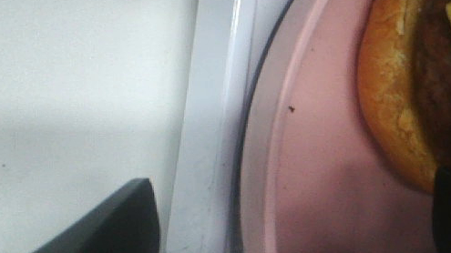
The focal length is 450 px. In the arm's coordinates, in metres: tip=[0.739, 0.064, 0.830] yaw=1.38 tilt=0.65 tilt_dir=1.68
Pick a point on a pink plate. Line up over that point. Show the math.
Pink plate: pixel (339, 244)
Going straight down, the gripper lands at: (223, 166)
Error right in the picture ≈ 0.043 m
Error up in the picture ≈ -0.038 m
Picture right, in the arm's axes = (cos(yaw), sin(yaw)) = (cos(1.38), sin(1.38)) = (0.190, 0.982)
Picture up, in the arm's axes = (-sin(yaw), cos(yaw)) = (-0.982, 0.190)
Move = error right · picture right + error up · picture up = 0.043 · (0.190, 0.982) + (-0.038) · (-0.982, 0.190) = (0.045, 0.035) m
Goal = tip + move = (0.739, 0.064) + (0.045, 0.035) = (0.784, 0.099) m
Length of the move = √(0.045² + 0.035²) = 0.057 m
Lined up before the move (within 0.02 m)? 0.057 ≥ 0.02, so no
